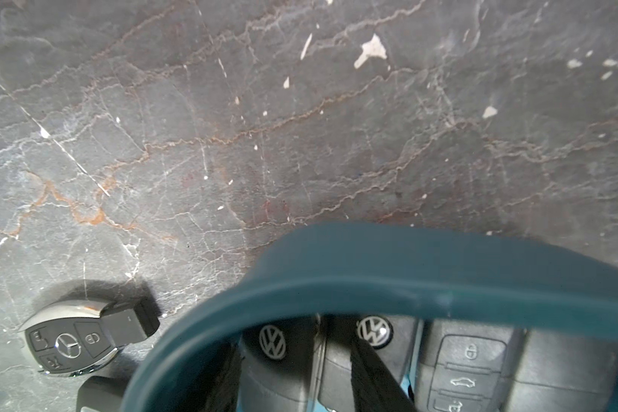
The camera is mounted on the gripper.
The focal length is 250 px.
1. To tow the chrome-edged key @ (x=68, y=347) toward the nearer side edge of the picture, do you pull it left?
yes
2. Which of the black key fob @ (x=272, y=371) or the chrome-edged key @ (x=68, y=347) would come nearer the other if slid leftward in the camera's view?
the black key fob
